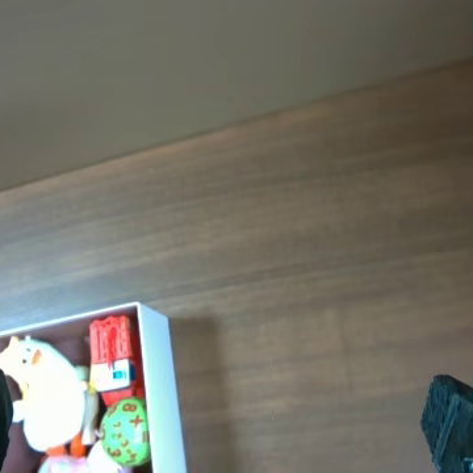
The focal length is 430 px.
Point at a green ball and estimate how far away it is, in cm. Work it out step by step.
Location: (125, 428)
Edge pixels: (100, 435), (147, 430)
Size in pixels = √((147 - 100)² + (435 - 430)²) = 47 px
Real size ≈ 4.8 cm
Depth = focal length × real size / size in pixels = 430 × 4.8 / 47 = 43.9 cm
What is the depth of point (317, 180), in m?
0.558
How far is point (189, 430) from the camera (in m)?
0.479
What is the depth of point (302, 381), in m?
0.471
